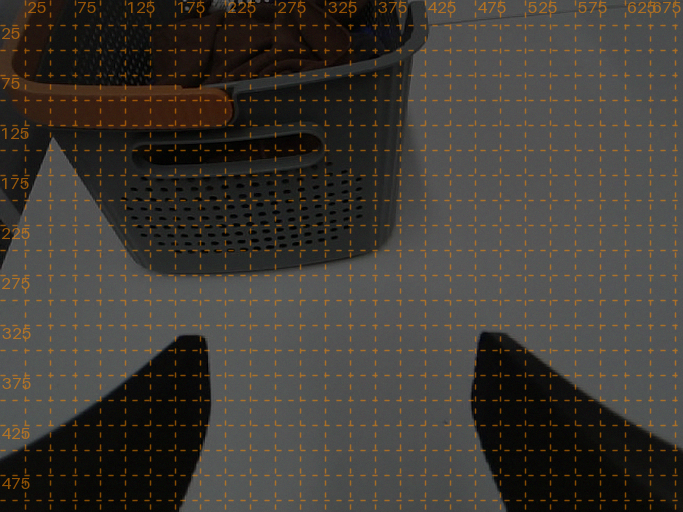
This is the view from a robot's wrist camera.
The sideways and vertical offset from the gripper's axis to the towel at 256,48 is 0.07 m left and 0.06 m up.
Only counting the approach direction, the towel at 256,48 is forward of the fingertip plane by 0.40 m.
